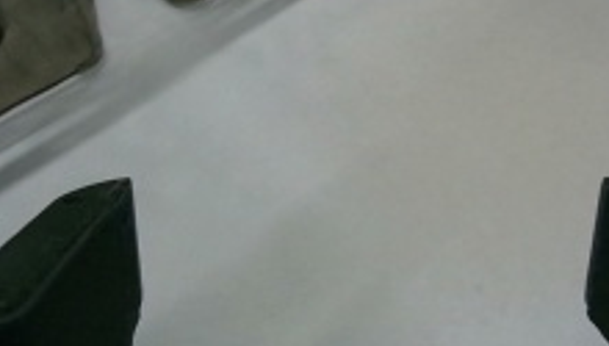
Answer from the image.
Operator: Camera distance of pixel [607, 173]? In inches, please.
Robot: approximately 9.1 inches
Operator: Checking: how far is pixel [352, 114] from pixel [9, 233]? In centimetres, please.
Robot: approximately 12.4 centimetres
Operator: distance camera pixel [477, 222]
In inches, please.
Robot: approximately 8.4 inches
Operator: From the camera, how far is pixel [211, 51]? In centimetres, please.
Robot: approximately 23.5 centimetres
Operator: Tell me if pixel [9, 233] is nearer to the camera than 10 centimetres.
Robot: no
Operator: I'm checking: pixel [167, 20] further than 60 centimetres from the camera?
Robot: no
